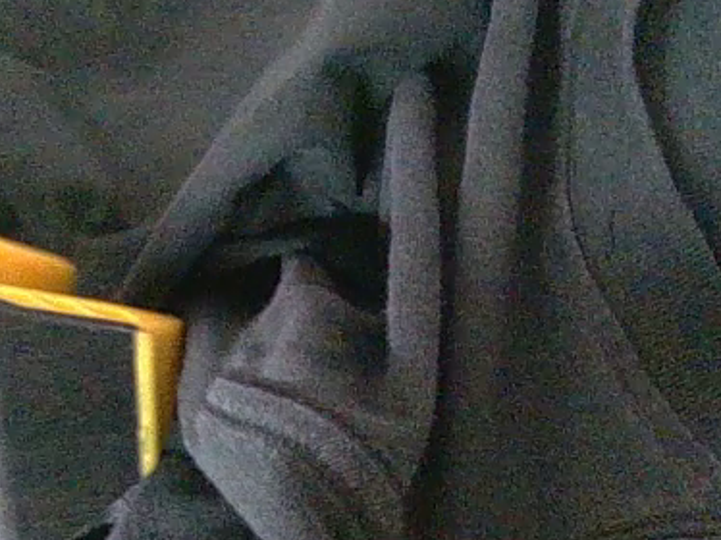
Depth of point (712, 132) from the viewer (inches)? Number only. 6.3
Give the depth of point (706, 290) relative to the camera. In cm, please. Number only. 14.5
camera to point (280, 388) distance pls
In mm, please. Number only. 119
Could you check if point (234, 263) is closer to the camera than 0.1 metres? no
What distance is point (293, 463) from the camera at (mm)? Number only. 110
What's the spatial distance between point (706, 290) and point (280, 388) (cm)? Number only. 8.4
